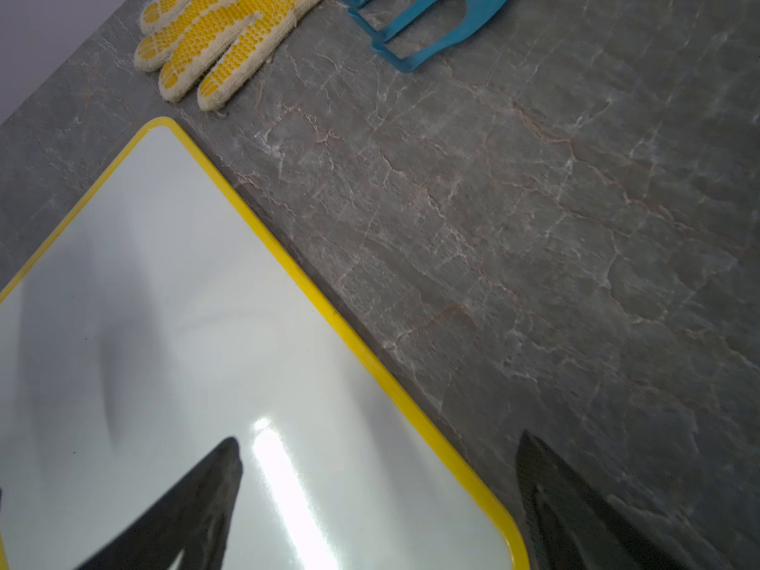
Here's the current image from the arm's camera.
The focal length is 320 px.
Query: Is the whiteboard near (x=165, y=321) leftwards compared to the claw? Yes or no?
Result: Yes
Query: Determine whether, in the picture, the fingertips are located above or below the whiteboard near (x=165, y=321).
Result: Below
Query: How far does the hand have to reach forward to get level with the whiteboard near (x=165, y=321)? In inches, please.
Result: Around 3.1in
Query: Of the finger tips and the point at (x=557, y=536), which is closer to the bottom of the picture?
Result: The point at (x=557, y=536)
